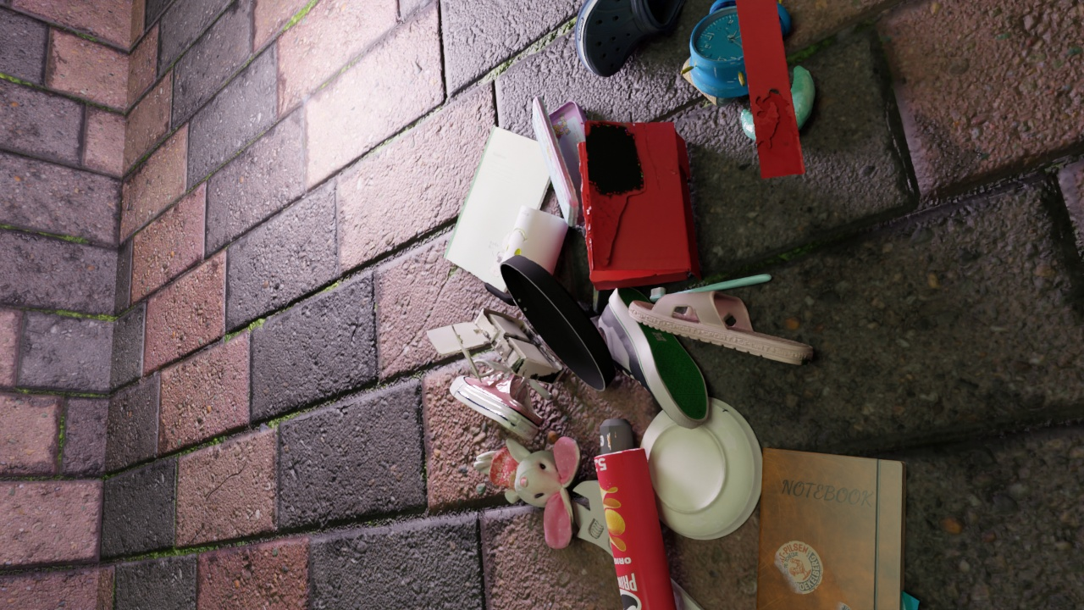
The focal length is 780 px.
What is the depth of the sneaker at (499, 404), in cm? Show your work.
Edge pixels: (454, 378), (540, 428)
True size across the view: about 15.2 cm
Size in pixels = sqrt((540 - 454)^2 + (428 - 378)^2) = 99 px
Distance = focal length * true size / size in pixels = 780 * 15.2 / 99 = 119.8 cm
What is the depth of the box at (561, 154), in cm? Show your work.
Edge pixels: (570, 101), (570, 226)
True size across the view: about 19.3 cm
Size in pixels = 226 - 101 = 125 px
Distance = focal length * true size / size in pixels = 780 * 19.3 / 125 = 120.4 cm
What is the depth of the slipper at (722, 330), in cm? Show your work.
Edge pixels: (629, 304), (813, 352)
True size across the view: about 23.7 cm
Size in pixels = sqrt((813 - 629)^2 + (352 - 304)^2) = 190 px
Distance = focal length * true size / size in pixels = 780 * 23.7 / 190 = 97.3 cm
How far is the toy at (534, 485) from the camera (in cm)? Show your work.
Edge pixels: (561, 436), (560, 549)
True size across the view: about 16.6 cm
Size in pixels = sqrt((561 - 560)^2 + (549 - 436)^2) = 113 px
Distance = focal length * true size / size in pixels = 780 * 16.6 / 113 = 114.6 cm
